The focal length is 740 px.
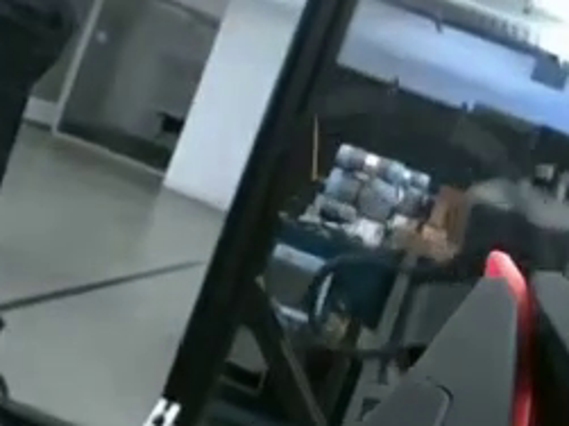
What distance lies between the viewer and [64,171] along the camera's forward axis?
569.1 centimetres

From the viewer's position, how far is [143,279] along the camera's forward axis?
14.116 ft

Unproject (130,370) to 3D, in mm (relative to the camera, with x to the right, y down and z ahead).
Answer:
(-585, 621, 3125)

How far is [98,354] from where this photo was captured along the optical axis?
318.3 cm

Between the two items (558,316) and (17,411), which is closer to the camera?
(558,316)

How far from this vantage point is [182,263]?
15.718 ft

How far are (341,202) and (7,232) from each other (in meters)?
2.21

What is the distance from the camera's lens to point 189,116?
5.33 metres

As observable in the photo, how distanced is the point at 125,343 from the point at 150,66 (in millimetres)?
2553

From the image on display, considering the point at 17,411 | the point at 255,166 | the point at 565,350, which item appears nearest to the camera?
the point at 565,350

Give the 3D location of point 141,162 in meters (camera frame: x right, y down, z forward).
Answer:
(-0.948, -0.361, 5.379)

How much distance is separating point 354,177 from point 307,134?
83.79 inches

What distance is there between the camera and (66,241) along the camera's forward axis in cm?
446.5

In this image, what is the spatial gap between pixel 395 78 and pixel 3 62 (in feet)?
13.09

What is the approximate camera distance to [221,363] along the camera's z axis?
0.67 m

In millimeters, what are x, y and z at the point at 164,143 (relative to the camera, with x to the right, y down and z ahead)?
(-792, -484, 5327)

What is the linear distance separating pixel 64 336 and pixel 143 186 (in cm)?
243.0

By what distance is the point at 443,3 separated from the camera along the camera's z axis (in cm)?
441.4

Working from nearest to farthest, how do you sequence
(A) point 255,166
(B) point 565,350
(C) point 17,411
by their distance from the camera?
(B) point 565,350 < (A) point 255,166 < (C) point 17,411

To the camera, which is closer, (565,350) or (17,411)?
(565,350)

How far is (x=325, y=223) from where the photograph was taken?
2.77 meters

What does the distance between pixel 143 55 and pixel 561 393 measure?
5.49 meters

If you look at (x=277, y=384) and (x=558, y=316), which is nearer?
(x=558, y=316)
